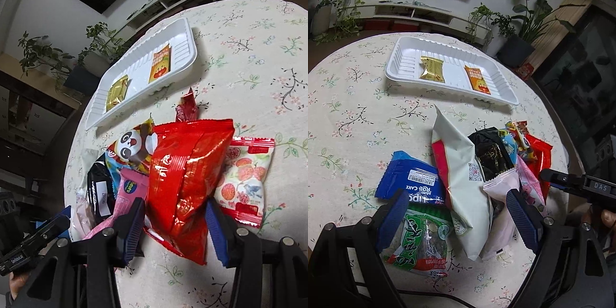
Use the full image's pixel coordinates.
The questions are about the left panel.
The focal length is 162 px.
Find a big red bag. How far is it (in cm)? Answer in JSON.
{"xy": [189, 175], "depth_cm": 10.0}
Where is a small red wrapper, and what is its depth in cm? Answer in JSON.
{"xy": [186, 107], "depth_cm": 14.6}
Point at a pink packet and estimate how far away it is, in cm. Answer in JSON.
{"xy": [126, 201], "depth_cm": 13.3}
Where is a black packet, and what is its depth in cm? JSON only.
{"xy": [99, 188], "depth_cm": 15.4}
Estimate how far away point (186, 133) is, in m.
0.114
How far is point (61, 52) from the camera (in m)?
1.526
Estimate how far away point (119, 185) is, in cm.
14.6
